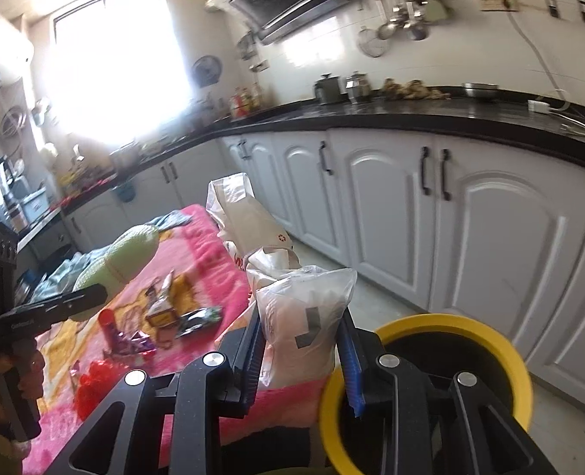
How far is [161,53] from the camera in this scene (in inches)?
68.47

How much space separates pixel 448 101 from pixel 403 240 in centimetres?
51.9

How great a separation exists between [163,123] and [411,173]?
2.143 m

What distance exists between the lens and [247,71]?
204.7cm

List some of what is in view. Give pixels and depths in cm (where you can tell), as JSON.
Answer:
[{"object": "clear plastic bread bag", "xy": [299, 315]}, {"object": "yellow bin", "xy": [514, 375]}, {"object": "black countertop", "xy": [432, 113], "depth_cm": 47.9}]

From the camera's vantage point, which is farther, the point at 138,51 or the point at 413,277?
the point at 138,51

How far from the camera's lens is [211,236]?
62.0 cm

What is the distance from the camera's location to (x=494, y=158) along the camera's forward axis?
401 mm

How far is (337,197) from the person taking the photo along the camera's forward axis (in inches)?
37.97

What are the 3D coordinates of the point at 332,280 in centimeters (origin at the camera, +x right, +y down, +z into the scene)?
(1.7, 1.9, 11.4)

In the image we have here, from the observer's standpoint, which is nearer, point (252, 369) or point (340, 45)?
point (252, 369)

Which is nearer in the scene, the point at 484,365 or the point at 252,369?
the point at 252,369

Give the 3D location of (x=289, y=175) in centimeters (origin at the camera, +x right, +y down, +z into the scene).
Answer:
(-1.6, -28.4, 119.1)

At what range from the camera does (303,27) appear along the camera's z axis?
128.0 cm

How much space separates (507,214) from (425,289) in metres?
0.413

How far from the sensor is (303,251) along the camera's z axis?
1.472 m

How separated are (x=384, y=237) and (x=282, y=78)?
1.551 meters

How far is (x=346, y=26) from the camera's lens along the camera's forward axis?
1.051 m
